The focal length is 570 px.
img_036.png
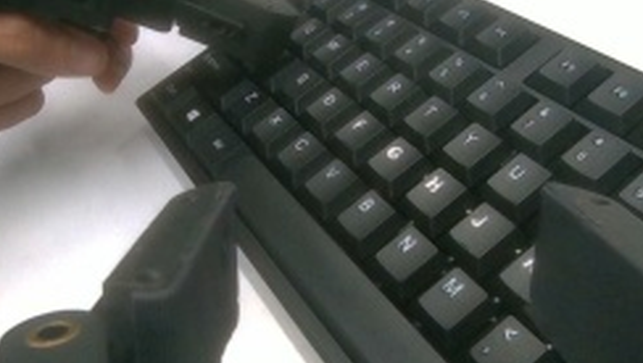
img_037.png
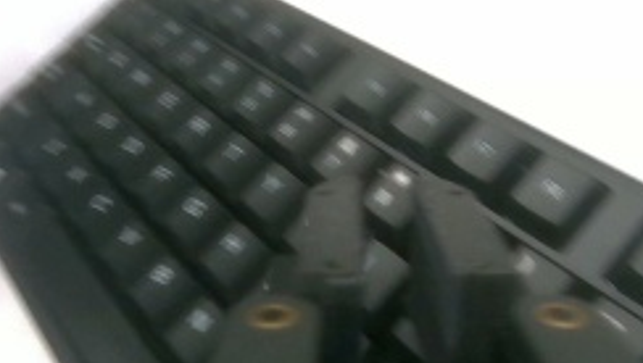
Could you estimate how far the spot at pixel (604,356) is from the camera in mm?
62
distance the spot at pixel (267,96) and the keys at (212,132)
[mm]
20
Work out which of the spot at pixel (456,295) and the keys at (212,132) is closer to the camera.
spot at pixel (456,295)
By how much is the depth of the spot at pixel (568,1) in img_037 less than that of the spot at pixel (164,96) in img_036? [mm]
58
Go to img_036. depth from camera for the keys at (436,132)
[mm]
180
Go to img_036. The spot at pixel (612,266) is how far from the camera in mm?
76
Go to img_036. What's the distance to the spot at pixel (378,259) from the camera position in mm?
159
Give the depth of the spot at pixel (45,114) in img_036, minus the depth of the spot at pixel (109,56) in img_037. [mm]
82
